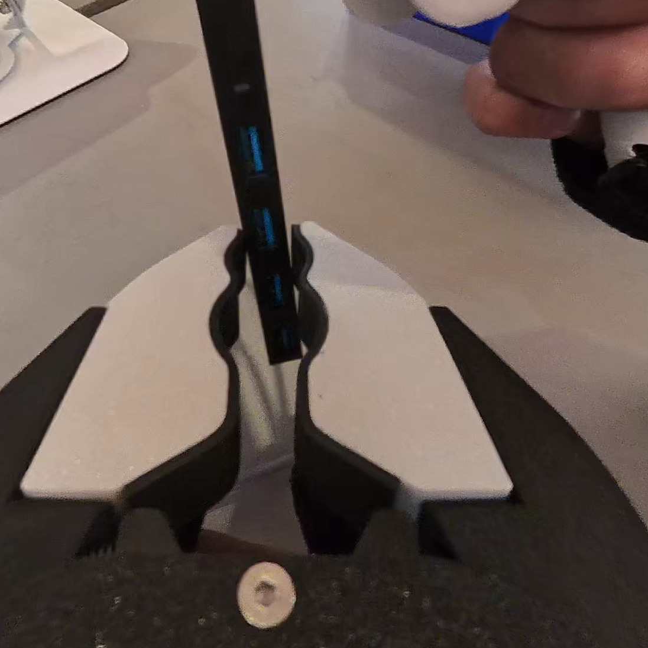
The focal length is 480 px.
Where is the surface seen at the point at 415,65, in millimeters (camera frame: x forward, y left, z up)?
(330, -65, 187)

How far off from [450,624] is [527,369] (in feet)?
0.588

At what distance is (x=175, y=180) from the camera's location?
0.882ft

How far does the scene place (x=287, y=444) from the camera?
19.7 cm

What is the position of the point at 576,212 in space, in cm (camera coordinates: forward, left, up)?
(26.2, -13.1, 6.1)

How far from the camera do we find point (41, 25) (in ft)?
1.158

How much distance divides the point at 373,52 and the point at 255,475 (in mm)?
308

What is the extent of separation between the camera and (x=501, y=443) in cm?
7.5

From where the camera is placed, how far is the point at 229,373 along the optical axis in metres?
0.082

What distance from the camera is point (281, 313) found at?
0.130m

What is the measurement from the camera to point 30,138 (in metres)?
0.287

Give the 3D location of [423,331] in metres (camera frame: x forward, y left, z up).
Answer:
(0.092, -0.018, -0.001)

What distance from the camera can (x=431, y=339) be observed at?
9.1 centimetres

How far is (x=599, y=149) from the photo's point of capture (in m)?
0.131
